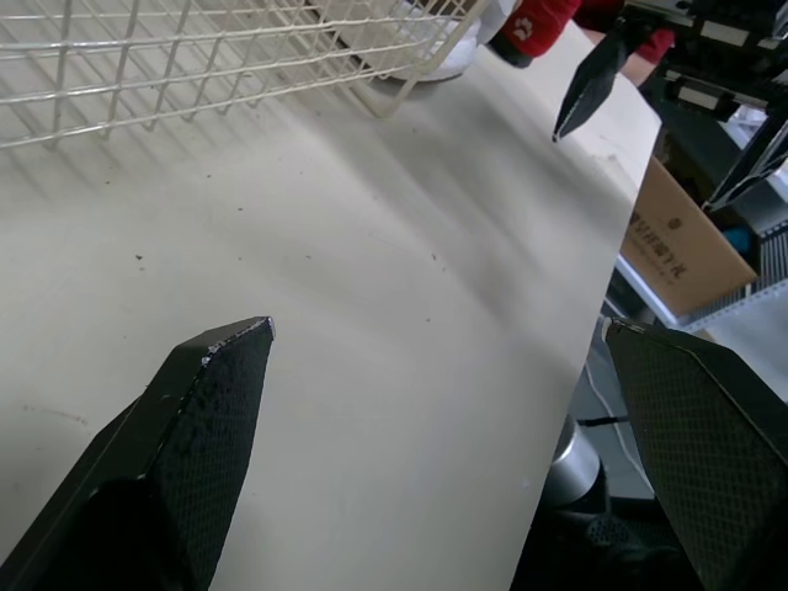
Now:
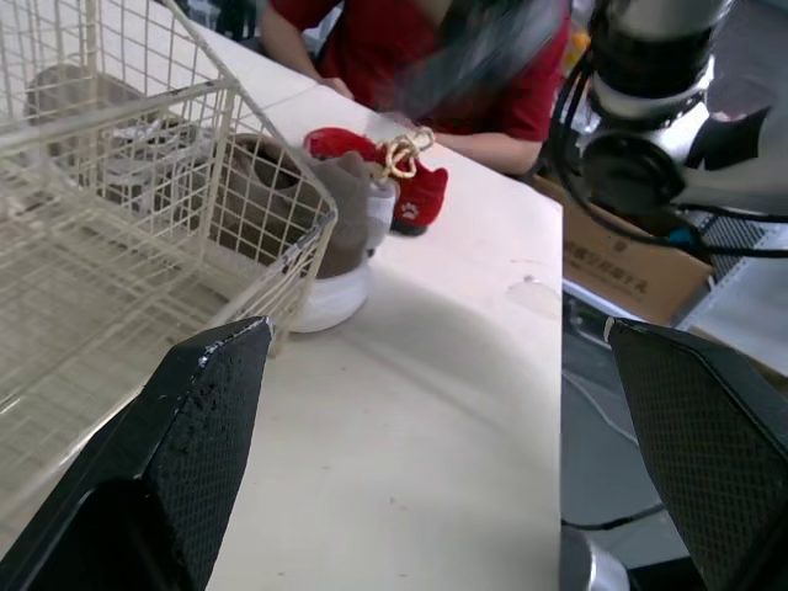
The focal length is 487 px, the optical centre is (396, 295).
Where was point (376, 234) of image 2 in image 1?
[486, 25]
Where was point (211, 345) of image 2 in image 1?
on the gripper
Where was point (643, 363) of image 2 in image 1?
on the gripper
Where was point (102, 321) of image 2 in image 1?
out of view
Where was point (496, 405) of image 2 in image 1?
[554, 235]
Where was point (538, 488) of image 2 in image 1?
[574, 317]
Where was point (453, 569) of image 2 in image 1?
[478, 332]
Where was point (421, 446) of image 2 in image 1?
[475, 224]
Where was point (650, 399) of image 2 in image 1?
on the gripper
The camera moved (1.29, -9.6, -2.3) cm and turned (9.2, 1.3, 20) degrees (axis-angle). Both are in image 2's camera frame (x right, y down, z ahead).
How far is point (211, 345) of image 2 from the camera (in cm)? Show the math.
In image 1: it moves with the camera, so can't triangulate
Depth by eye ≈ 7.5 cm
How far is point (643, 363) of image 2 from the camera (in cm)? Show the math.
In image 1: it moves with the camera, so can't triangulate
Depth by eye ≈ 8.8 cm
